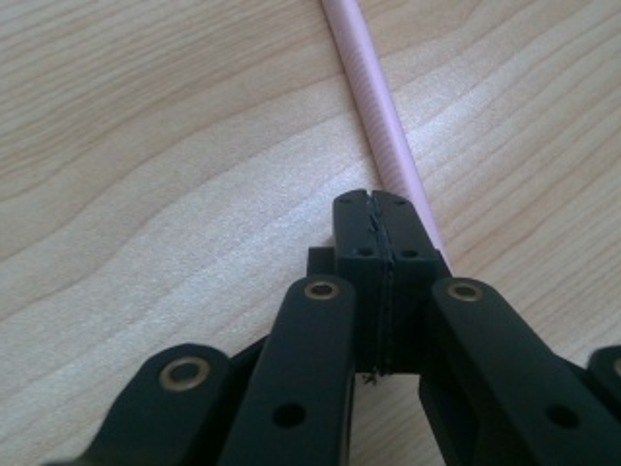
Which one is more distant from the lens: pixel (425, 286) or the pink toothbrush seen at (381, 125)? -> pink toothbrush seen at (381, 125)
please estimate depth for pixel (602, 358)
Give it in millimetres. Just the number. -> 58
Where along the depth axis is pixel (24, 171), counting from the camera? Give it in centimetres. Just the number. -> 11.3
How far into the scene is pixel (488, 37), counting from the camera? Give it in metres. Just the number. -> 0.138
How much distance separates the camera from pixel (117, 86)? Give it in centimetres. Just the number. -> 12.2
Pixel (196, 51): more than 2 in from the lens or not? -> yes
